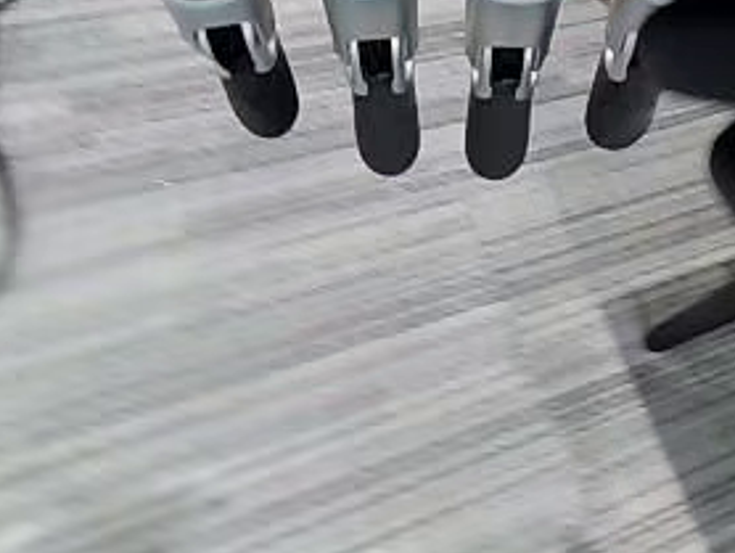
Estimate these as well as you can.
viewer distance to the point at (289, 305):
62cm
the point at (564, 318) distance from lens:
66cm
true distance the point at (260, 93) to the point at (363, 284):
48cm
the point at (339, 414) range from camera:
60cm
the point at (56, 59) distance from lens:
65cm
which farther the point at (260, 93) vs the point at (363, 284):
The point at (363, 284)
viewer distance to the point at (376, 316):
63cm
range the point at (564, 318) to the point at (289, 305):
22cm
